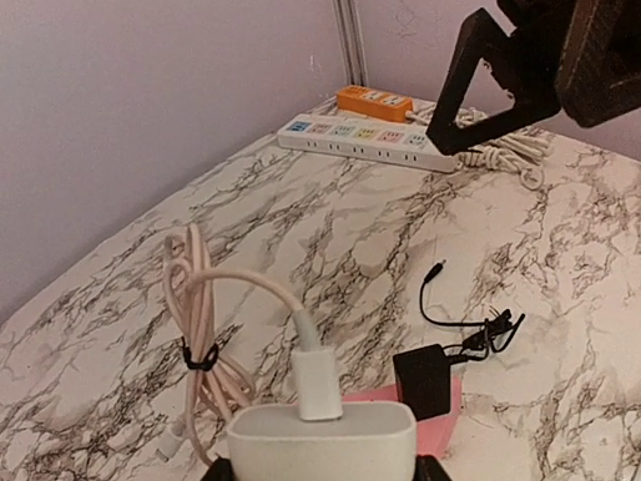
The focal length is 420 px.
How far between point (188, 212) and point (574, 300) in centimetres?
52.2

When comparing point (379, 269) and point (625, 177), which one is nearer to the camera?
point (379, 269)

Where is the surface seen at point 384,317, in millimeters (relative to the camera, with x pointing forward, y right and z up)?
(398, 62, -74)

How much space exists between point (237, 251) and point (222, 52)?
14.31 inches

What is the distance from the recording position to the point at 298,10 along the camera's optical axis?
0.731 m

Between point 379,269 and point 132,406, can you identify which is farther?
point 379,269

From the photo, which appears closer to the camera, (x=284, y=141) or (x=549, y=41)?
(x=549, y=41)

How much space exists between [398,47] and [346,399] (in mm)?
708

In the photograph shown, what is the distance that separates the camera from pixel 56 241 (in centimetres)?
55.4

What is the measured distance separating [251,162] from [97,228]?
0.895 feet

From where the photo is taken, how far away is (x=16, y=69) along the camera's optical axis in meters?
0.429

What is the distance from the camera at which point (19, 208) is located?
0.495 m

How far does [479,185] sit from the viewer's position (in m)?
0.532

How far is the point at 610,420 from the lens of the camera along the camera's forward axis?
0.265 meters

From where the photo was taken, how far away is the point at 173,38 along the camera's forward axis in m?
0.583

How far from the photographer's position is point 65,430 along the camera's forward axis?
1.150ft

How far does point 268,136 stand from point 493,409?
1.990ft

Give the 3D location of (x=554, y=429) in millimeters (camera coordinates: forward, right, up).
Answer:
(276, 186, -148)

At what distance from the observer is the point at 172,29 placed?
57.5cm

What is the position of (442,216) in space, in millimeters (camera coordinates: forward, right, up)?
(497, 147, 30)

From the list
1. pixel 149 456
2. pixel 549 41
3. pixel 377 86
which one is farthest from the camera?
pixel 377 86

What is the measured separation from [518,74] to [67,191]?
23.35 inches

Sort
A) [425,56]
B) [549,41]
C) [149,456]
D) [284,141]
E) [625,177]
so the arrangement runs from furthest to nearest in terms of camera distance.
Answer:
[425,56] > [284,141] > [625,177] > [149,456] > [549,41]
